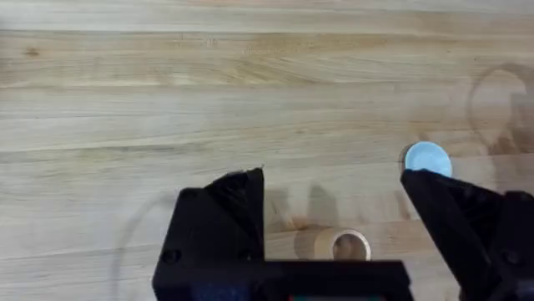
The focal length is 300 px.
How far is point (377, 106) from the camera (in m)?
0.50
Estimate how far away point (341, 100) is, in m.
0.49
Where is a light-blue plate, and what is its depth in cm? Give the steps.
Pixel: (427, 157)
Endpoints: (406, 152), (450, 161)
Apparent size = sqrt((450 - 406)**2 + (161 - 152)**2) = 45 px
True size ~ 7.5 cm
Distance = focal length * true size / apparent size = 300 * 7.5 / 45 = 50.0 cm
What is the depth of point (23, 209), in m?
0.40
